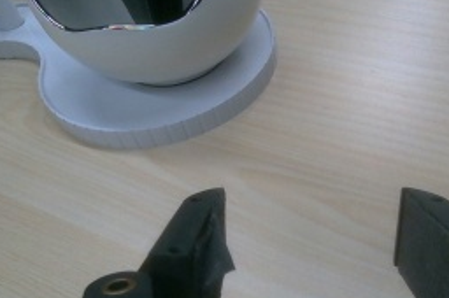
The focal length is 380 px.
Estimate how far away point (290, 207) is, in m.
0.193
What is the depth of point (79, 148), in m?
0.235
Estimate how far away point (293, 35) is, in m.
0.282
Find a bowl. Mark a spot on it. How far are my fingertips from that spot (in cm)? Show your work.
Where the fingertips would meet: at (306, 213), depth ≈ 11.2 cm
Bowl: at (151, 30), depth ≈ 18.4 cm
Forward = object depth − fingertip depth = 18.4 − 11.2 = 7.2 cm
Right of the fingertips ≈ -6.9 cm
Down from the fingertips ≈ -8.4 cm
Distance = √(forward² + right² + down²) = √(7.2² + (-6.9)² + (-8.4)²) = 13.0 cm
